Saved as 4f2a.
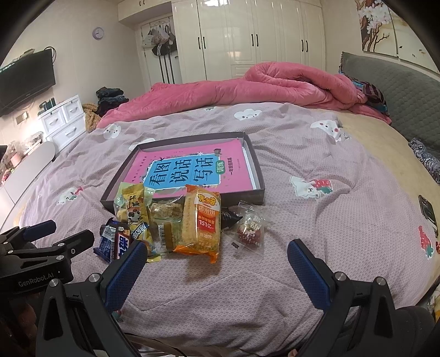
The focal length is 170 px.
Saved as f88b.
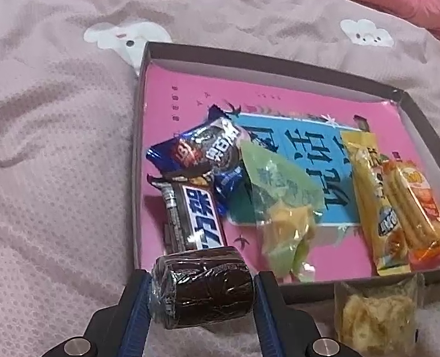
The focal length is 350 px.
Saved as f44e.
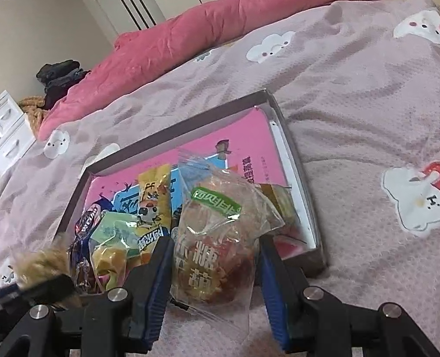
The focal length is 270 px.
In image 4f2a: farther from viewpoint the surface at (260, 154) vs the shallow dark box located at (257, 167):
The surface at (260, 154).
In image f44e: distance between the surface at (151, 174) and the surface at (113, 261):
0.091 metres.
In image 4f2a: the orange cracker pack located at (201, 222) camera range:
0.191 metres.
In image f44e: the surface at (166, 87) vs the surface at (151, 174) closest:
The surface at (151, 174).
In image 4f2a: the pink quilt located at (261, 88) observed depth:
0.710 metres.
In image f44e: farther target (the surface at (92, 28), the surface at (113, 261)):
The surface at (92, 28).
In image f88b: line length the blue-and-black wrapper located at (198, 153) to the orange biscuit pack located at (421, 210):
0.183 metres.
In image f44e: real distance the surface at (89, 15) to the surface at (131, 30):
0.610 metres.
